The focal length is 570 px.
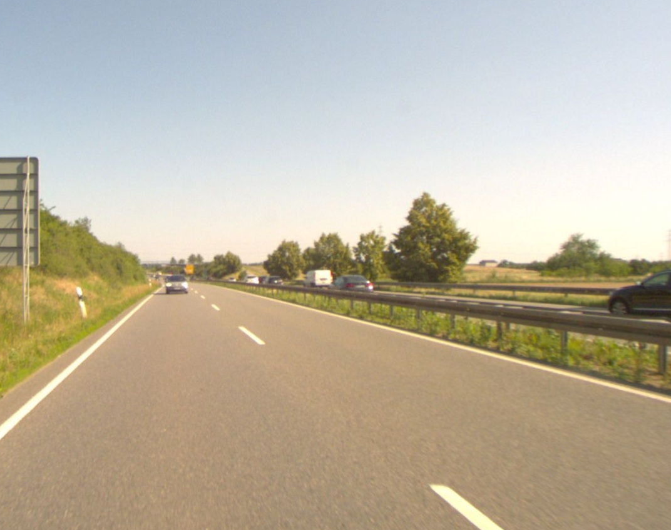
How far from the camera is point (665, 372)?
10.6 metres

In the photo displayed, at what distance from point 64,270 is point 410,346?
2457 cm

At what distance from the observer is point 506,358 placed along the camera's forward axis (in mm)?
11632

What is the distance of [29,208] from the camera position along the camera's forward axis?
55.0ft

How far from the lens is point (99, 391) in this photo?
7505mm

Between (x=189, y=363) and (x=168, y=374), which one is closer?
(x=168, y=374)

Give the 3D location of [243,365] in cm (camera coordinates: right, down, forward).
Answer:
(-169, 179, 1006)

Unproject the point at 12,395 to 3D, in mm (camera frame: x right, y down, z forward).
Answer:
(-4439, 1814, 6994)

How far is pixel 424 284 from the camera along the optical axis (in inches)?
1721

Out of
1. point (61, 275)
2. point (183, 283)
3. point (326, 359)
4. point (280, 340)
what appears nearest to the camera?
point (326, 359)

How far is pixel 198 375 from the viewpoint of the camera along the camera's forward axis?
8.85 meters

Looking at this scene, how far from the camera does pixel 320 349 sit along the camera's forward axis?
12.2m

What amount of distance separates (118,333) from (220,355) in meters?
5.29

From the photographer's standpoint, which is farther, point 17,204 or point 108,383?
point 17,204

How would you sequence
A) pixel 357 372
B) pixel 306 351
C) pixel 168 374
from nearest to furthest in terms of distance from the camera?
pixel 168 374
pixel 357 372
pixel 306 351

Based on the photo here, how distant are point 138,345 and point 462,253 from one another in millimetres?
41009

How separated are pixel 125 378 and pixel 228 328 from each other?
788 centimetres

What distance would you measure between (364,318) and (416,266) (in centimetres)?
3301

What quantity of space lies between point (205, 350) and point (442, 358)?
451 centimetres

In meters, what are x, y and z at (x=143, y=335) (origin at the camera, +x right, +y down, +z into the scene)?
(-5.12, 1.89, 14.43)

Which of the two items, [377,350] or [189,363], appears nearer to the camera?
[189,363]

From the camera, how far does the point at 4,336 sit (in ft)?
42.9

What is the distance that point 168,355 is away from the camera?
1099 centimetres
